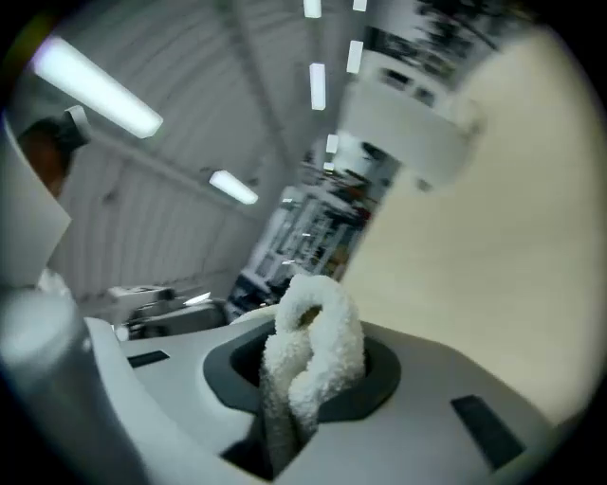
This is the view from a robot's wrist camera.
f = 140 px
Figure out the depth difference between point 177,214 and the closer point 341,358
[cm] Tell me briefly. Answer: Around 163.2cm deeper.
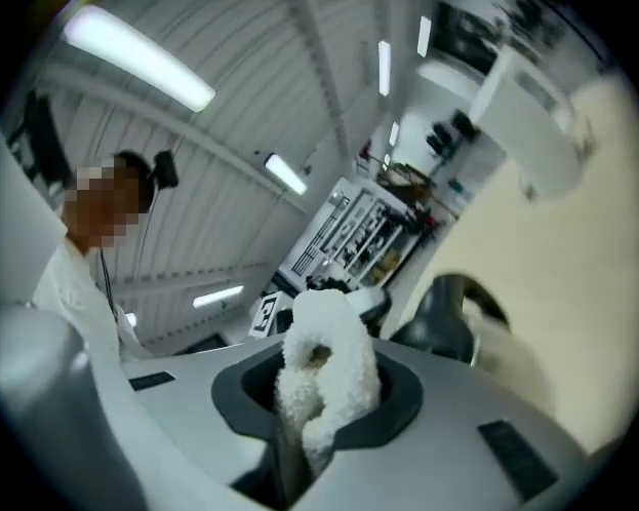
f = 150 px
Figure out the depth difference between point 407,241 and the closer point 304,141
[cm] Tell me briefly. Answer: Around 74.2cm deeper.
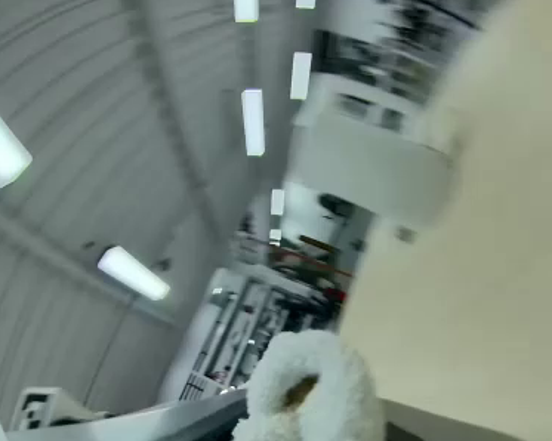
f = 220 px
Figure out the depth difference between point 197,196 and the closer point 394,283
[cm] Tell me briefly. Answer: Around 293.4cm deeper.
